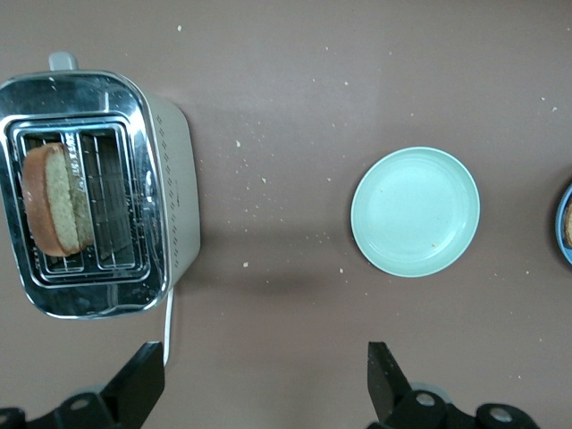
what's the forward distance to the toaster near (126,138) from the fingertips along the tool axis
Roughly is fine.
7 inches
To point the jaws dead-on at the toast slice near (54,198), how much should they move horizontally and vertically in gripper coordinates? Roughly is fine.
8 inches left / 3 inches up
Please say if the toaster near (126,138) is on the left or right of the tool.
left
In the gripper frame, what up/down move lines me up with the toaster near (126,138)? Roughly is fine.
5 inches up
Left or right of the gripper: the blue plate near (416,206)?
right
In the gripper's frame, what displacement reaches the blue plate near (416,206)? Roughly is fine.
8 inches right / 2 inches up / 15 inches forward
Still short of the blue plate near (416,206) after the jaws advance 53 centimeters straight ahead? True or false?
false
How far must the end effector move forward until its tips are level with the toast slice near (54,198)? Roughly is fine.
6 inches
